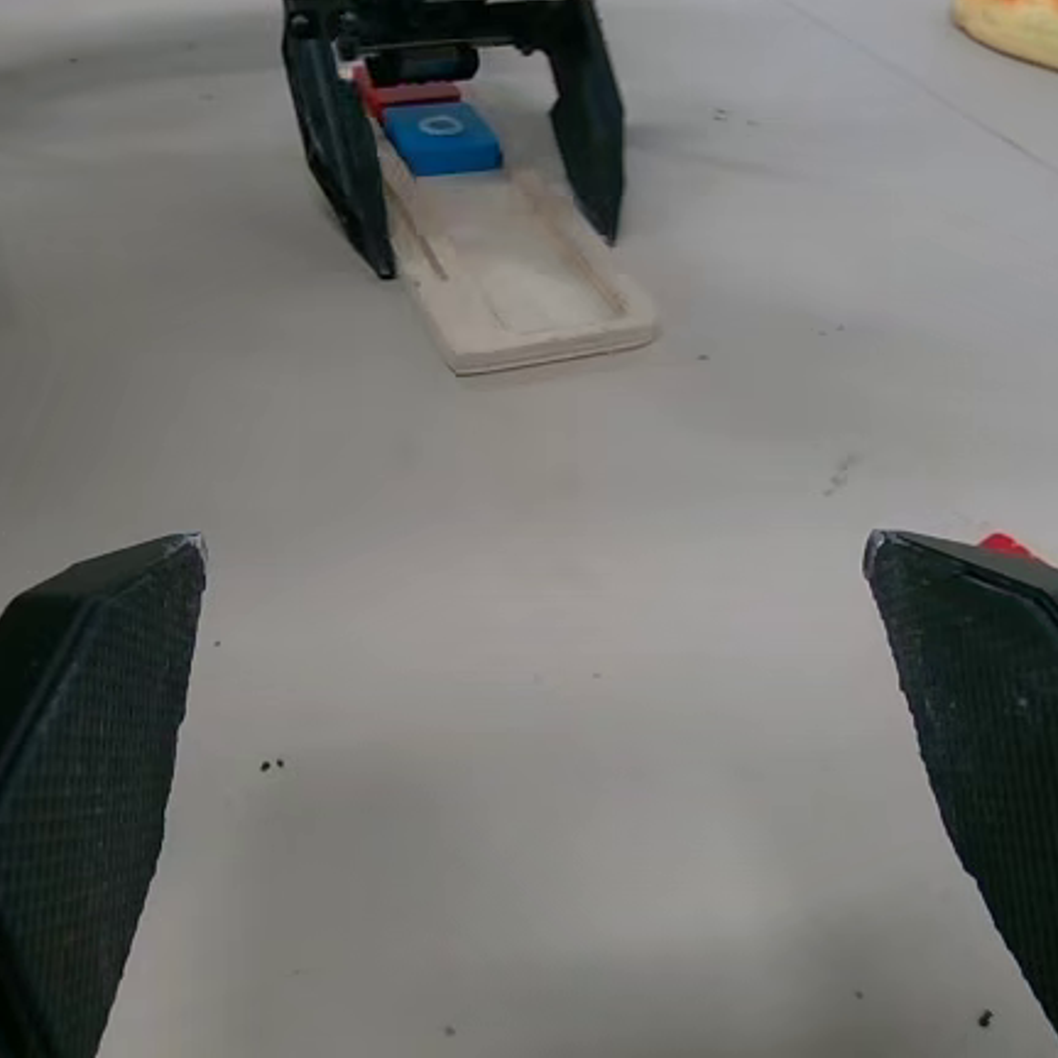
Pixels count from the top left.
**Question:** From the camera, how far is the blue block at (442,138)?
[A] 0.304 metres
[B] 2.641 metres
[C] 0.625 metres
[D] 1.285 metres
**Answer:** A

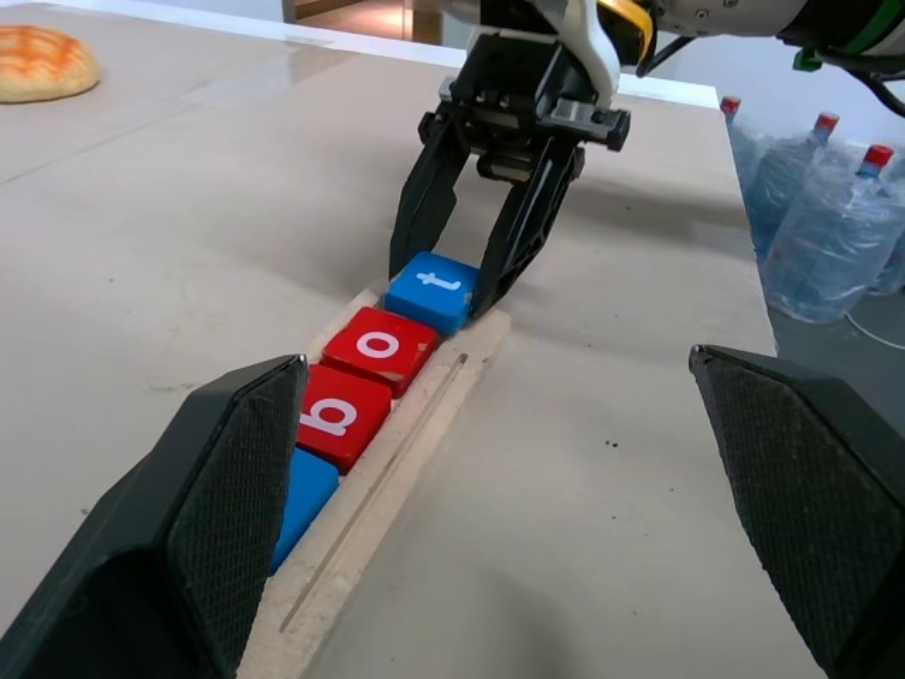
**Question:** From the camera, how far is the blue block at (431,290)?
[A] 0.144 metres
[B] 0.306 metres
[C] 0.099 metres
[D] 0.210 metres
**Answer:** D

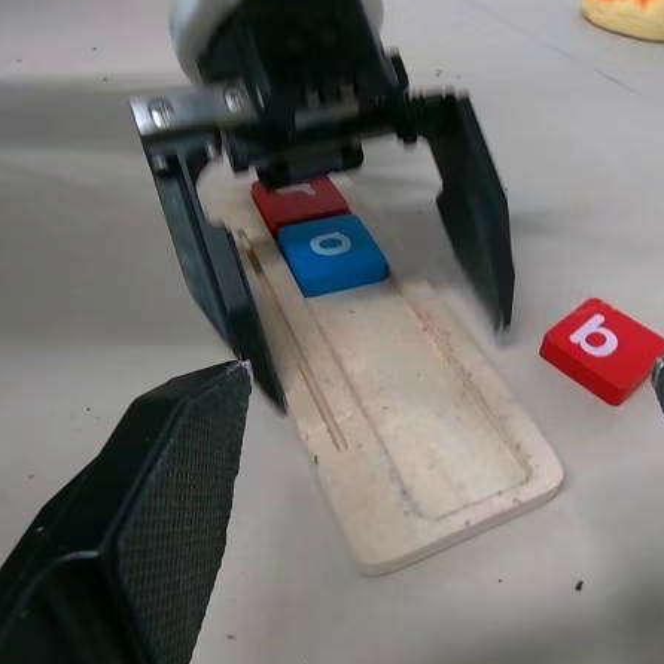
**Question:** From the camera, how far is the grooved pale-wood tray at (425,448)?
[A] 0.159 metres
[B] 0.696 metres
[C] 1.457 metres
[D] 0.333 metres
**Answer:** A

